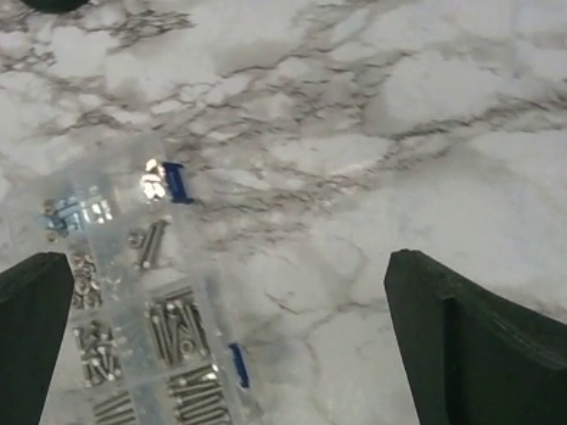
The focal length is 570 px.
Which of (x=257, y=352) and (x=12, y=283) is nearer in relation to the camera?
(x=12, y=283)

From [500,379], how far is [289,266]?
0.908 ft

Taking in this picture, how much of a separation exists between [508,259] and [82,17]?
34.6 cm

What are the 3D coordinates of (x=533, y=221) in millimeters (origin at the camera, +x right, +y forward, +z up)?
(138, 320, -5)

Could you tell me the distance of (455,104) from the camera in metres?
0.334

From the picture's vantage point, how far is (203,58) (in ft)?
1.269

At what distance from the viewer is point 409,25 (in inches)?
13.51

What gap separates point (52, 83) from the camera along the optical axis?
427mm

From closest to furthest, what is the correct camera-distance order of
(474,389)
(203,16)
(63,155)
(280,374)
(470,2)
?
(474,389), (470,2), (280,374), (203,16), (63,155)

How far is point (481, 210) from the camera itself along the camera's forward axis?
0.328 m

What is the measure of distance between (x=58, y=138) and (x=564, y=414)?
1.371 ft

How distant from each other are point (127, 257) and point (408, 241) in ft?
0.634

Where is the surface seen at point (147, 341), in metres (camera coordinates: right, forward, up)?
(-0.094, 0.384, -0.088)

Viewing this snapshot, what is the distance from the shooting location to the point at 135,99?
40.3cm

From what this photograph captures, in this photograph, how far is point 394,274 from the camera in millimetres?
150

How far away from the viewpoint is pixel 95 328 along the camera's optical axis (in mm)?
400

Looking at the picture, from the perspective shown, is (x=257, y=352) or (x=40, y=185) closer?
(x=257, y=352)

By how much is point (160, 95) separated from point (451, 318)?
33.0cm

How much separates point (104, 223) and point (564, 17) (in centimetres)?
32.1

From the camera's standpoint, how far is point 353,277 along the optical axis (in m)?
0.350

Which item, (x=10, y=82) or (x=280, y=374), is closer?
(x=280, y=374)

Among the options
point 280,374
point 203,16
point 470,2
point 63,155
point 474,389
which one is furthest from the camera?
point 63,155

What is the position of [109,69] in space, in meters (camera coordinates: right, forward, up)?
(-0.130, 0.411, 0.107)
